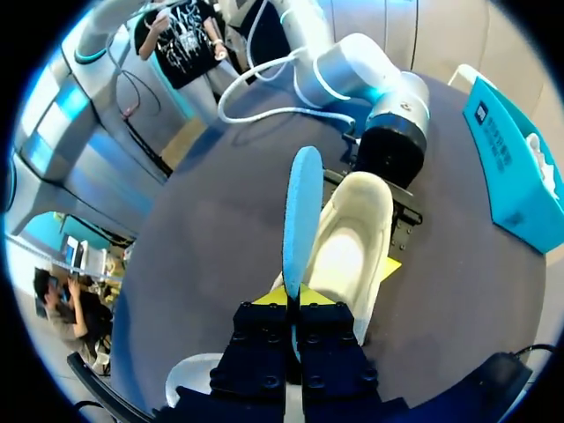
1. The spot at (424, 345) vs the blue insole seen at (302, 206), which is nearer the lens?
blue insole seen at (302, 206)
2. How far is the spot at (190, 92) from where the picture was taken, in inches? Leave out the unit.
32.9
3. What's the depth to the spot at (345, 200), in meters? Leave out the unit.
0.138
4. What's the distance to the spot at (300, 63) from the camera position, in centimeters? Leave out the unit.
25.5
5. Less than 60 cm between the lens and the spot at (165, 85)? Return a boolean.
False
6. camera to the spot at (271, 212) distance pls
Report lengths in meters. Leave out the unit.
0.259
